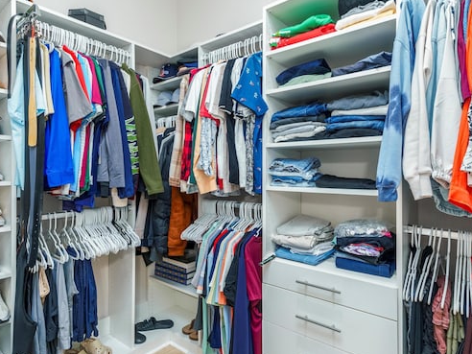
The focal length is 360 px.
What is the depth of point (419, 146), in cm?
120.1
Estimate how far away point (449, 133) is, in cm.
114.8
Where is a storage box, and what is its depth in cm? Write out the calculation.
Position in the image: (88, 17)
Opposite edges: (69, 10), (105, 23)
Apparent size = √((105 − 69)² + (23 − 10)²) = 38 px
Real size ≈ 19.9 cm
Distance = focal length × real size ÷ apparent size = 360 × 19.9 ÷ 38 = 188.5 cm
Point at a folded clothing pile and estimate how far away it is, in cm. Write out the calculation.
Position in the image: (303, 31)
Opposite edges: (270, 42), (333, 20)
Apparent size = √((333 − 270)² + (42 − 20)²) = 67 px
Real size ≈ 29.1 cm
Distance = focal length × real size ÷ apparent size = 360 × 29.1 ÷ 67 = 156.4 cm
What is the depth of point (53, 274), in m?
1.665
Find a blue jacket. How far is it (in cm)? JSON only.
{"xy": [399, 97], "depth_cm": 124.5}
